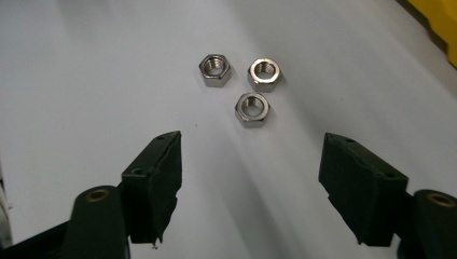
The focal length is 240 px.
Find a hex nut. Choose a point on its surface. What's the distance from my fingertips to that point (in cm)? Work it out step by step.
Where the fingertips would meet: pixel (246, 143), depth ≈ 11.2 cm
Hex nut: pixel (252, 105), depth ≈ 16.9 cm
Ahead = object depth - fingertip depth = 16.9 - 11.2 = 5.7 cm
Right of the fingertips ≈ 0.9 cm
Down from the fingertips ≈ -2.4 cm
Straight-line distance = √(ahead² + right² + down²) = √(5.7² + 0.9² + (-2.4)²) = 6.2 cm
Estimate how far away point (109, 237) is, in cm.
5.1
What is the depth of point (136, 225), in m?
0.07
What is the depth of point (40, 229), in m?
0.15
